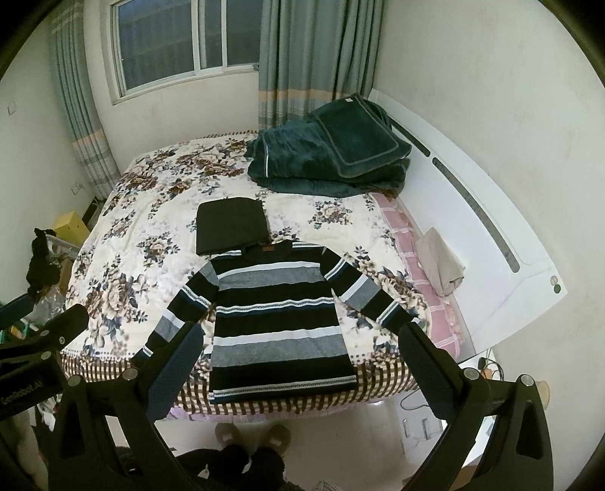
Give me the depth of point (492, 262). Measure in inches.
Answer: 24.9
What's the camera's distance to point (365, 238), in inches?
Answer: 39.5
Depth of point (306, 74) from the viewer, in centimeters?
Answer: 135.8
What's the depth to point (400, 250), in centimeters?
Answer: 97.3
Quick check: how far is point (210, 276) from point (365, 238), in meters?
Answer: 0.663
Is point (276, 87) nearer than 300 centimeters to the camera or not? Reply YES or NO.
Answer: YES
